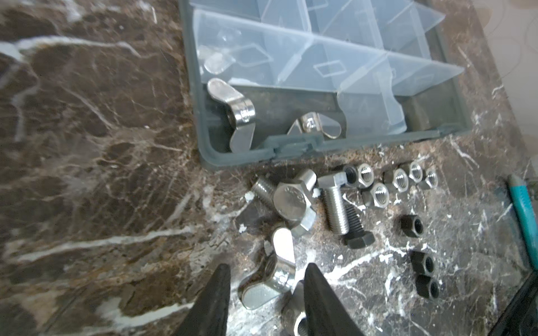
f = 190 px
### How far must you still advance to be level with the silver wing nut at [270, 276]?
Something like 2.2 cm.

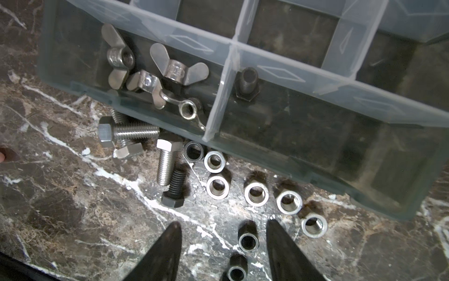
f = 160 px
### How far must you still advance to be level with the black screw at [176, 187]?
Something like 6.3 cm.

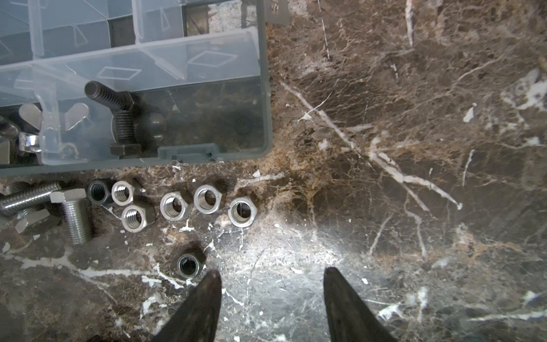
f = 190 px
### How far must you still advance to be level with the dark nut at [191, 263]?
Something like 5.9 cm.

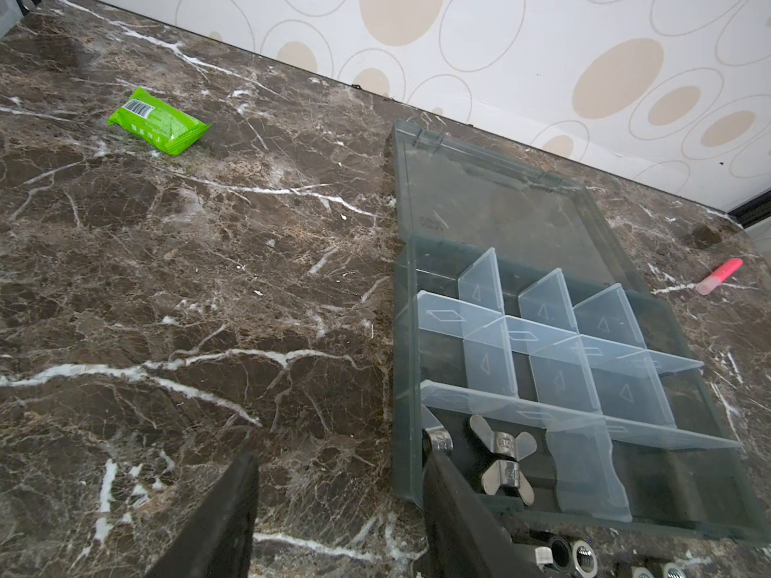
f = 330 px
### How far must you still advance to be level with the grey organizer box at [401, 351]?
Something like 14.6 cm.

